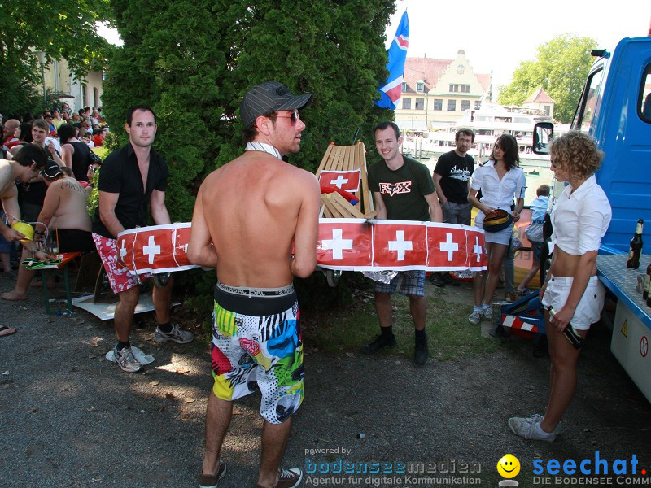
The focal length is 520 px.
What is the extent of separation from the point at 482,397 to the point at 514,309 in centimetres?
128

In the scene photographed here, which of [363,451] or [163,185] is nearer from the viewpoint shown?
[363,451]

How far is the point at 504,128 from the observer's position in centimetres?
3215

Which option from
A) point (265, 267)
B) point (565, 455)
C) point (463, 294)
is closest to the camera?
point (265, 267)

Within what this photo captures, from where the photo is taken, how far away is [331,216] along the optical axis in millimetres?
3923

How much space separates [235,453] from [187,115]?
303cm

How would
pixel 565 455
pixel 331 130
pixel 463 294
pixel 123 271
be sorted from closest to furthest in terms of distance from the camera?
pixel 565 455 < pixel 123 271 < pixel 331 130 < pixel 463 294

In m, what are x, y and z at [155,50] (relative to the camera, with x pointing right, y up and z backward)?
(-1.56, 1.78, -4.78)

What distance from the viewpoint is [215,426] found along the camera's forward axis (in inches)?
110

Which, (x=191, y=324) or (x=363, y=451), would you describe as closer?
(x=363, y=451)

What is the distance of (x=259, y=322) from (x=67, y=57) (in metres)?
17.4

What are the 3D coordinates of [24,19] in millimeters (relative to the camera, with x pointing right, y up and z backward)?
(-7813, 5824, -13493)

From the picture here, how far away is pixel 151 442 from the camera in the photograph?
11.0ft

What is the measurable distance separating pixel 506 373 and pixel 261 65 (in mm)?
3512

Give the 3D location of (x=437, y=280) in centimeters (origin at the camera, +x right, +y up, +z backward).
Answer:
(156, -51, -732)

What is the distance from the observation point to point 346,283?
5882 mm

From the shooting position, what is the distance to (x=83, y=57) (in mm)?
16759

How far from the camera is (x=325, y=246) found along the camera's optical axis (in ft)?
10.3

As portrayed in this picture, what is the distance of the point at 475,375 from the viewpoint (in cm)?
451

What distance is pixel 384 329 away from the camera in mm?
4866

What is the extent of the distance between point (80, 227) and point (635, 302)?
5276mm

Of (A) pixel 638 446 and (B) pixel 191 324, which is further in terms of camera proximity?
(B) pixel 191 324

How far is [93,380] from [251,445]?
1.56 m
